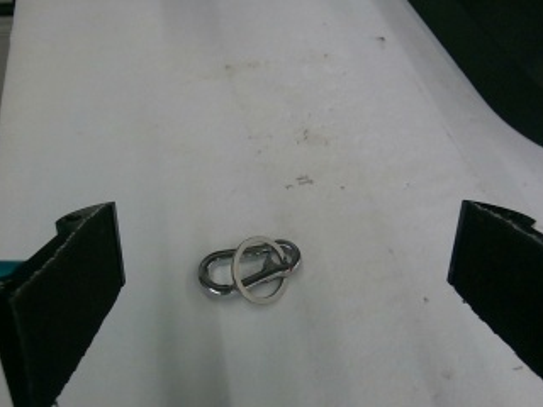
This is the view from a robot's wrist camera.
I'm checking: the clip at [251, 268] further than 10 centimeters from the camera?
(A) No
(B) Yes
B
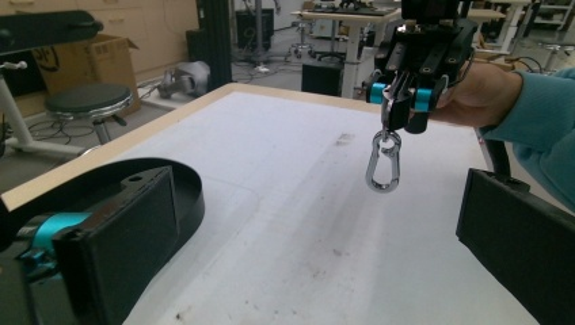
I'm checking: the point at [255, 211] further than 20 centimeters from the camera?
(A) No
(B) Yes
B
